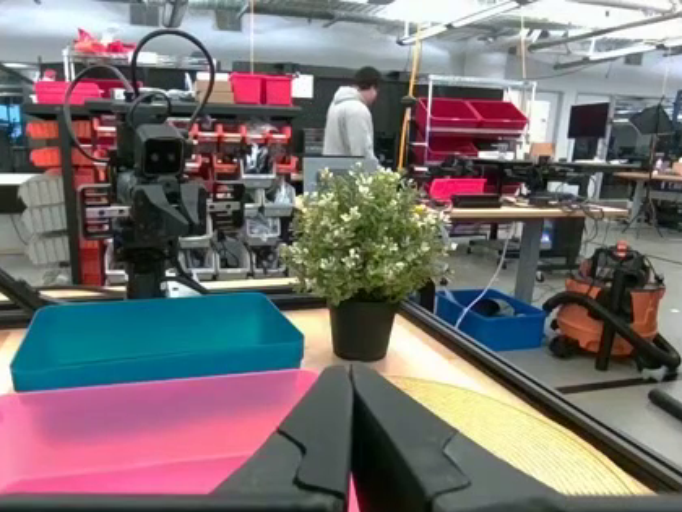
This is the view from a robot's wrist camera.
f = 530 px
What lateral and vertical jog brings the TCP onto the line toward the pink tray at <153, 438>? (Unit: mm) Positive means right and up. (-120, -188)
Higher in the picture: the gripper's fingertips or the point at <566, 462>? the gripper's fingertips
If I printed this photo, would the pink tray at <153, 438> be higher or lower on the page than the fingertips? lower
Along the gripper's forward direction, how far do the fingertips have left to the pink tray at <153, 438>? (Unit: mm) 244
